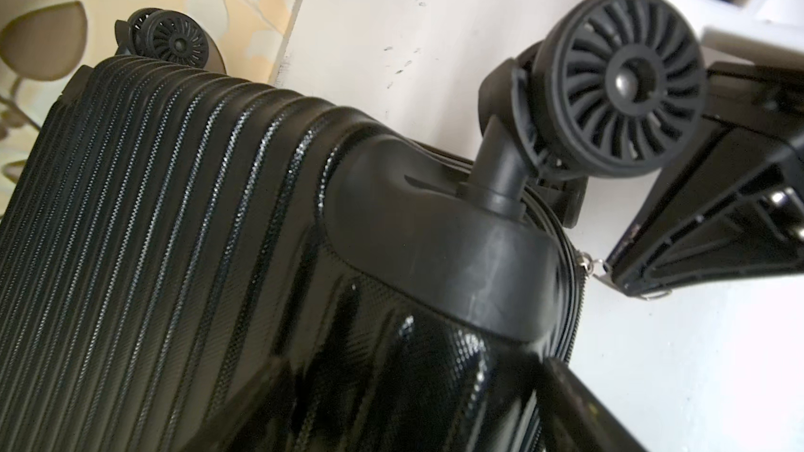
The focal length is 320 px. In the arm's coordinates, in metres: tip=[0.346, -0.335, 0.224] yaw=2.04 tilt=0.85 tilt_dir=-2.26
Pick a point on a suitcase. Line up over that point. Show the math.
Suitcase: pixel (230, 230)
Spot straight below the gripper: (414, 371)
Offset right in the image ~ -0.071 m
Offset up in the image ~ 0.043 m
Image right, in the arm's axes = (cos(yaw), sin(yaw)) = (cos(2.04), sin(2.04)) = (-0.452, 0.892)
Image up, in the arm's axes = (-sin(yaw), cos(yaw)) = (-0.892, -0.452)
Move = offset right * image right + offset up * image up = -0.071 * (-0.452, 0.892) + 0.043 * (-0.892, -0.452) = (-0.006, -0.083) m
New position = tip + move = (0.346, -0.335) + (-0.006, -0.083) = (0.340, -0.418) m
Length of the move = sqrt((-0.006)**2 + (-0.083)**2) = 0.083 m
Lined up already (within 0.02 m)? 0.083 >= 0.02, so no
